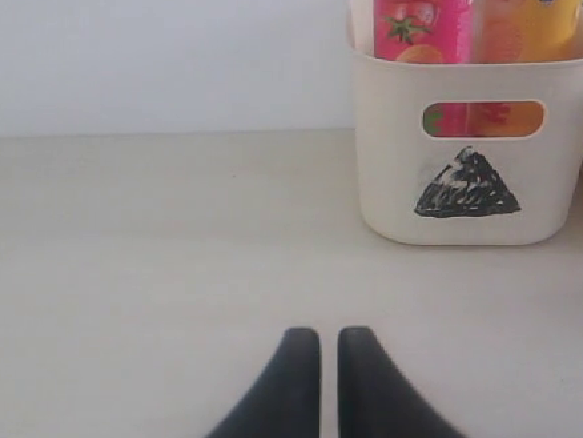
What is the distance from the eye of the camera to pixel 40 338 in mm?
424

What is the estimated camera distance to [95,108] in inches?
27.52

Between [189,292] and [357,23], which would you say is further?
[357,23]

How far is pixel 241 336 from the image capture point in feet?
1.355

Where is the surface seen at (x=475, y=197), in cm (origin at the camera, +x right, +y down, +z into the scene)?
(12.9, -1.5, 45.0)

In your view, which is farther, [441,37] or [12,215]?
[12,215]

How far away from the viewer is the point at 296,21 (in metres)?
0.638

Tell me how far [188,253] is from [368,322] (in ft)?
0.516

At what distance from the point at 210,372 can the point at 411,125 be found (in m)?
0.200

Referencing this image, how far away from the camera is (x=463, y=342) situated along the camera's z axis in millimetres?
394

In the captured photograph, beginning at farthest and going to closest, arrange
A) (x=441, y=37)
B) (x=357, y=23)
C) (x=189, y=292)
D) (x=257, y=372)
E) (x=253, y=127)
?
(x=253, y=127)
(x=357, y=23)
(x=189, y=292)
(x=441, y=37)
(x=257, y=372)

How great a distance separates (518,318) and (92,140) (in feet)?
1.573

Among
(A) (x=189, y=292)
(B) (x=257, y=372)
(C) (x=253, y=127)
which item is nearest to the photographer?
(B) (x=257, y=372)

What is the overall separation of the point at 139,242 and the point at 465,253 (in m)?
0.250

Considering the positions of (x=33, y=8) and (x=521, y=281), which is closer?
(x=521, y=281)

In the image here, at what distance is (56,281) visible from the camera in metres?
0.478

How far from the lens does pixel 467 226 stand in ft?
1.533

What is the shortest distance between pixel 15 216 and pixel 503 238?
39.6 cm

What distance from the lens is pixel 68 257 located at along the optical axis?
0.505m

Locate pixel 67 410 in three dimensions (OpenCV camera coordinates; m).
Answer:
(-0.122, 0.105, 0.369)

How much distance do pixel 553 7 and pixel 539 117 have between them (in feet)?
0.254

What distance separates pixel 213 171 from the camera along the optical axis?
0.623 m

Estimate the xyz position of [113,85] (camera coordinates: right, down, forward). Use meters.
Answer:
(-0.180, -0.136, 0.684)
